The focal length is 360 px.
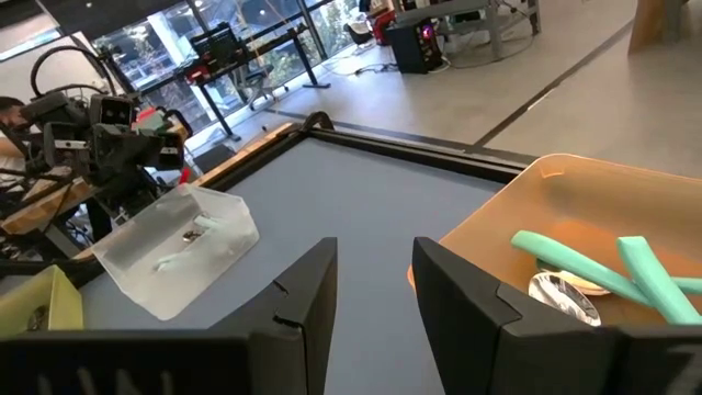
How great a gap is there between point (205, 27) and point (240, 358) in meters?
4.614

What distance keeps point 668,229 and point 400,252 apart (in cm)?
22.6

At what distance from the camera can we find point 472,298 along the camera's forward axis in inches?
2.73

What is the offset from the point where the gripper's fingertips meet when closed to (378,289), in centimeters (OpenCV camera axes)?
(2.0, 7.4, 25.2)

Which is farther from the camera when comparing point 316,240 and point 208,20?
point 208,20

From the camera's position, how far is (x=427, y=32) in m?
3.521

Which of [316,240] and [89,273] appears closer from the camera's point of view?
[316,240]

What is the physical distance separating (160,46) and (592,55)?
4097mm

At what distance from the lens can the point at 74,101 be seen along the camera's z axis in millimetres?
526

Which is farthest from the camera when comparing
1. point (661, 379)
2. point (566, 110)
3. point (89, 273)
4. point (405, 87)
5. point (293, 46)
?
point (293, 46)

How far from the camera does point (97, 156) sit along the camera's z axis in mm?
475

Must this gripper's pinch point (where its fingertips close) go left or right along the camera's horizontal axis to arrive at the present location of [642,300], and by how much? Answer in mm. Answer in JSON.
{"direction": "right", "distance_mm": 186}

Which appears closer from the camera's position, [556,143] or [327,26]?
[556,143]

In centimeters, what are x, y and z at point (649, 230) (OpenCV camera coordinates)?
(24.1, 2.6, 28.1)

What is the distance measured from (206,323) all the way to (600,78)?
8.904ft

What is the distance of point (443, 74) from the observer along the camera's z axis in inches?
136.88

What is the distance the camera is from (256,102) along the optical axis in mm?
4668

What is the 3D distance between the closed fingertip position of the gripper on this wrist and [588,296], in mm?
236

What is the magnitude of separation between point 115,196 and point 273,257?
14.35 inches

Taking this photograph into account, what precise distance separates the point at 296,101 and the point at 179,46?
1.493 metres

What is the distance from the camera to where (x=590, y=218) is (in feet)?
1.047

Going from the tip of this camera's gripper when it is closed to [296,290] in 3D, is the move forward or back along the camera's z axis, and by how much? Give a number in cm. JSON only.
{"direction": "back", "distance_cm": 3.8}

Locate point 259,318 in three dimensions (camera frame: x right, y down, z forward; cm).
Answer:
(-1.5, 2.0, 6.0)

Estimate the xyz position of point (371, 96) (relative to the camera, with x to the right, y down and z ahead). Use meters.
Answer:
(0.241, -1.084, 3.785)

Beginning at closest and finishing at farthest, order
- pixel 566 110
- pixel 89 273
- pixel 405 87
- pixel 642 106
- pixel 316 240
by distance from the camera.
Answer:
1. pixel 316 240
2. pixel 89 273
3. pixel 642 106
4. pixel 566 110
5. pixel 405 87

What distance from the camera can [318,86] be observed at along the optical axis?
486.8cm

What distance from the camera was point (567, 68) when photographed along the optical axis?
2.549 m
